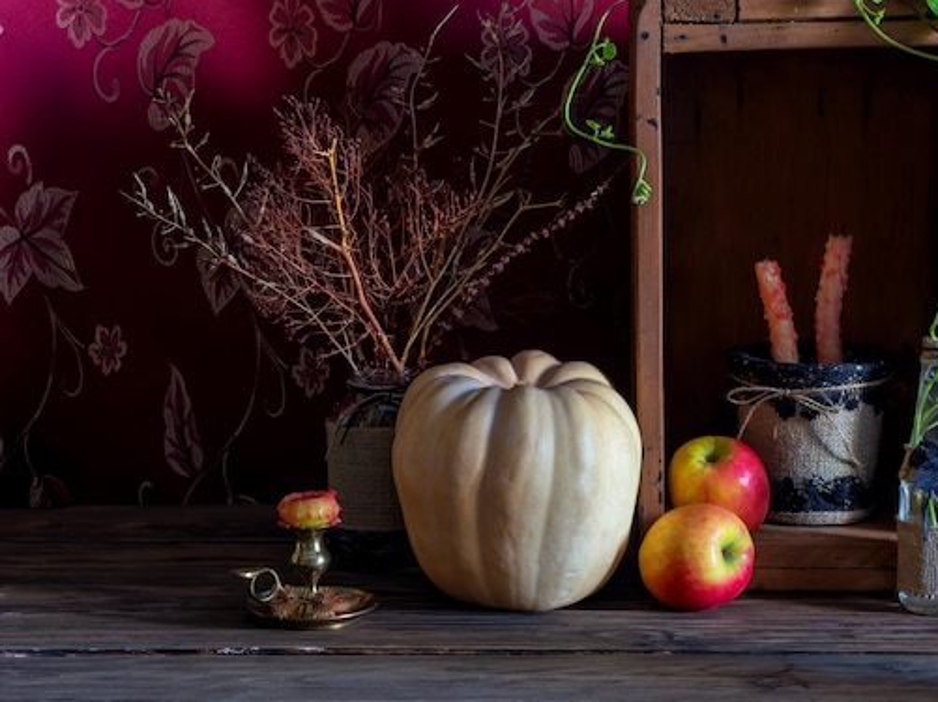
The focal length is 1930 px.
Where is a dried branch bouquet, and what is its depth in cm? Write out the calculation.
Pixel: (373, 212)
Opposite edges: (197, 261), (601, 186)
Apparent size = √((601 − 197)² + (261 − 186)²) = 411 px
Physical size ≈ 32.0 cm
Depth = focal length × physical size ÷ apparent size = 1930 × 32.0 ÷ 411 = 150.3 cm
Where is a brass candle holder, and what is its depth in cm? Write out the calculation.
Pixel: (307, 571)
Opposite edges: (302, 628), (307, 491)
Apparent size = √((307 − 302)² + (628 − 491)²) = 137 px
Physical size ≈ 9.2 cm
Depth = focal length × physical size ÷ apparent size = 1930 × 9.2 ÷ 137 = 129.6 cm
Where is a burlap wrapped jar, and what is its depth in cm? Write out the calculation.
Pixel: (813, 429)
Opposite edges: (768, 345), (841, 523)
Apparent size = √((841 − 768)² + (523 − 345)²) = 192 px
Physical size ≈ 13.7 cm
Depth = focal length × physical size ÷ apparent size = 1930 × 13.7 ÷ 192 = 137.7 cm
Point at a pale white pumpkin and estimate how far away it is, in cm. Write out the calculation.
Pixel: (517, 478)
Opposite edges: (483, 358), (553, 607)
Apparent size = √((553 − 483)² + (607 − 358)²) = 259 px
Physical size ≈ 17.3 cm
Depth = focal length × physical size ÷ apparent size = 1930 × 17.3 ÷ 259 = 128.9 cm
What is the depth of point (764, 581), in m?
1.355
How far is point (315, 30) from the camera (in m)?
1.555
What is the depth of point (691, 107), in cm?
152.5
